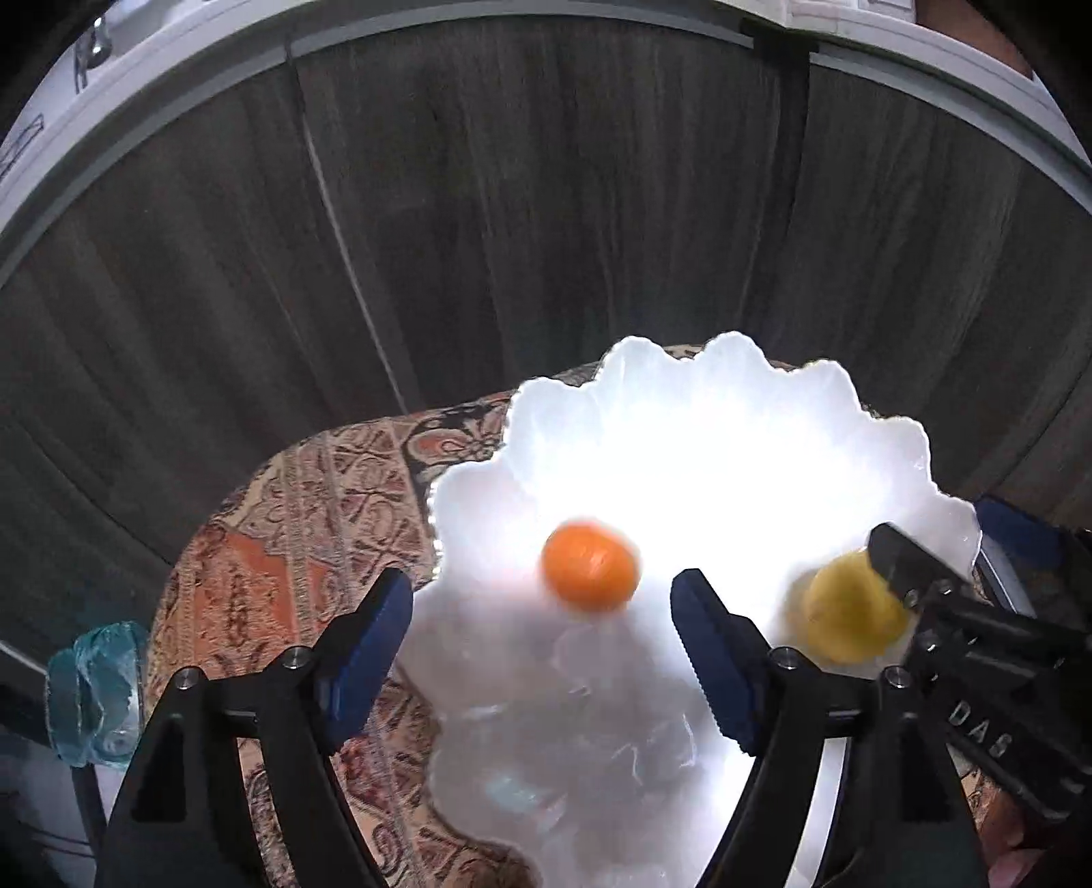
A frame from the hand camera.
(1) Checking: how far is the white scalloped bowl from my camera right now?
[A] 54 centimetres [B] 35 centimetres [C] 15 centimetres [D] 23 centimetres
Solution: [C] 15 centimetres
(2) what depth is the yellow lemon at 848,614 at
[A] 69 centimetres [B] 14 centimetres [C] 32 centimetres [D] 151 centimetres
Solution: [B] 14 centimetres
